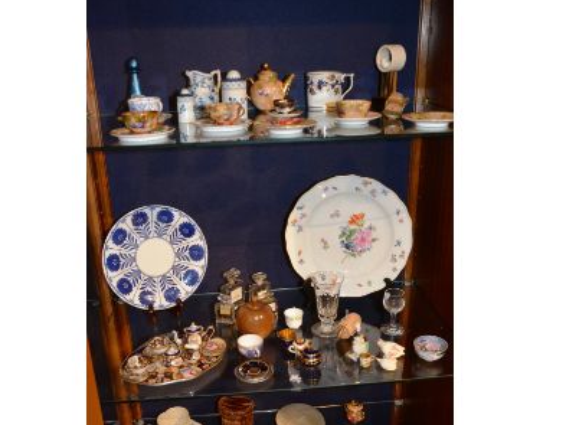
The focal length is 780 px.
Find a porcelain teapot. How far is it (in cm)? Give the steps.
Location: (268, 88)
Endpoints: (252, 103), (293, 74)
Size in pixels = sqrt((293 - 252)^2 + (103 - 74)^2) = 50 px
Physical size: about 9.3 cm
Distance = focal length * physical size / size in pixels = 780 * 9.3 / 50 = 145.1 cm
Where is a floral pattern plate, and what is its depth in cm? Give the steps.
Location: (350, 232)
Endpoints: (288, 218), (411, 247)
Size in pixels = sqrt((411 - 288)^2 + (247 - 218)^2) = 126 px
Physical size: about 26.5 cm
Distance = focal length * physical size / size in pixels = 780 * 26.5 / 126 = 164.0 cm
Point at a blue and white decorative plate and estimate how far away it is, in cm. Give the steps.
Location: (154, 257)
Endpoints: (113, 290), (196, 224)
Size in pixels = sqrt((196 - 113)^2 + (290 - 224)^2) = 106 px
Physical size: about 21.9 cm
Distance = focal length * physical size / size in pixels = 780 * 21.9 / 106 = 161.2 cm
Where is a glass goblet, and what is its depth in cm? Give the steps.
Location: (326, 301)
Endpoints: (324, 336), (327, 271)
Size in pixels = sqrt((327 - 324)^2 + (336 - 271)^2) = 65 px
Physical size: about 13.1 cm
Distance = focal length * physical size / size in pixels = 780 * 13.1 / 65 = 157.2 cm
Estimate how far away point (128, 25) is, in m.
1.480
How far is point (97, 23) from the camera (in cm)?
147.2
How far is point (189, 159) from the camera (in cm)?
159.9
